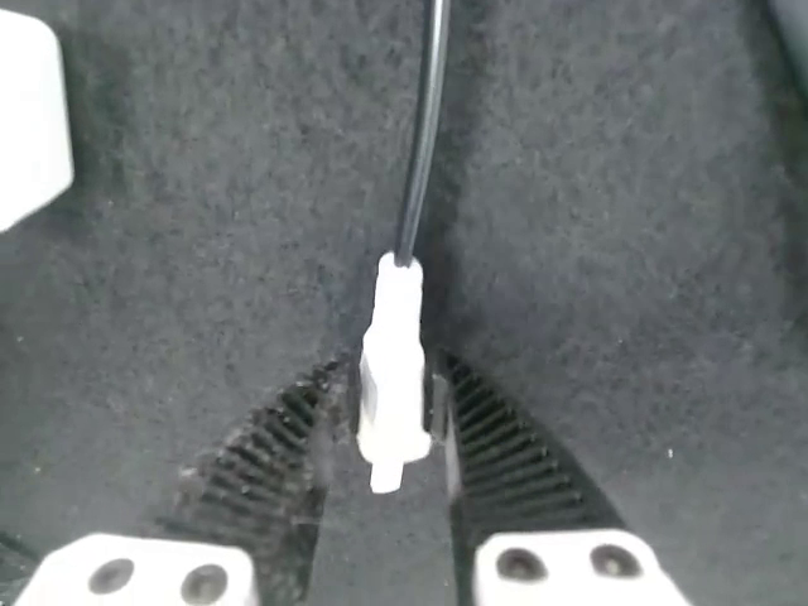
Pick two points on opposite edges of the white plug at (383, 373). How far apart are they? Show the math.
Actual size ≈ 1.3 cm
Opposite edges: (360, 373), (423, 373)
Size in the image = 423 - 360 = 63 px
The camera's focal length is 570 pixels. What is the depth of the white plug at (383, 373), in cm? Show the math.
Distance from the camera = focal length × actual size / size in the image = 570 × 1.3 / 63 = 11.8 cm
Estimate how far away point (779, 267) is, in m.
0.107
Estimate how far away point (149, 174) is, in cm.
10.6
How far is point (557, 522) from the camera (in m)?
0.084
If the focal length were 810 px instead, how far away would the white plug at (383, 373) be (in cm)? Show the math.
Distance from the camera = focal length × actual size / size in the image = 810 × 1.3 / 63 = 16.7 cm
